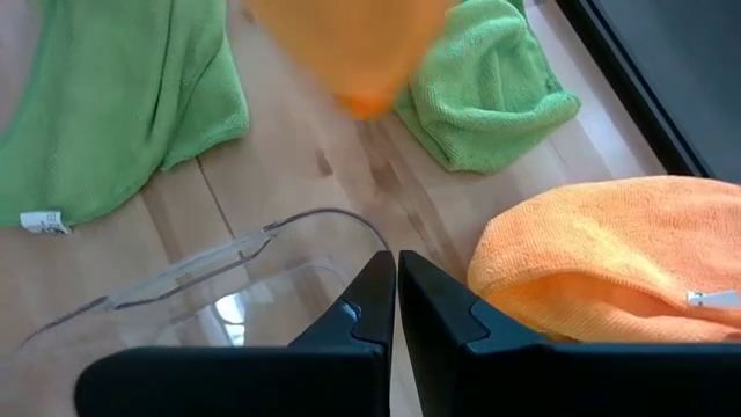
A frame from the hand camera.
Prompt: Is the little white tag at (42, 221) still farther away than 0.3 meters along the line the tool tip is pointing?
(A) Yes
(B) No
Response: B

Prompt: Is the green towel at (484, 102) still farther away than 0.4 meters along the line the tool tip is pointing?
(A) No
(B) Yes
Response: A

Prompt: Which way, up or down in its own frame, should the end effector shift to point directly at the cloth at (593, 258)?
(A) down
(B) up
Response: A

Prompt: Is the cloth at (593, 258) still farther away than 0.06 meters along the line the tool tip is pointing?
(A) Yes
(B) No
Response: A

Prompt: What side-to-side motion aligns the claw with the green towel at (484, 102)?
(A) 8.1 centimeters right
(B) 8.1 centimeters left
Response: A

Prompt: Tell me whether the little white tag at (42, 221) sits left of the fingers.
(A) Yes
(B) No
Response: A

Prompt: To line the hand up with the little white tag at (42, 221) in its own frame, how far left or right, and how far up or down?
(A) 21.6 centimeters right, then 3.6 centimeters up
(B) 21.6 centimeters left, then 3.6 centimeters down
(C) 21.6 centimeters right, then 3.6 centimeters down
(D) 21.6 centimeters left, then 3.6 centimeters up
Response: B

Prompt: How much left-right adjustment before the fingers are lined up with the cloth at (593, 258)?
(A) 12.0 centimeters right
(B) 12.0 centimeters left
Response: A

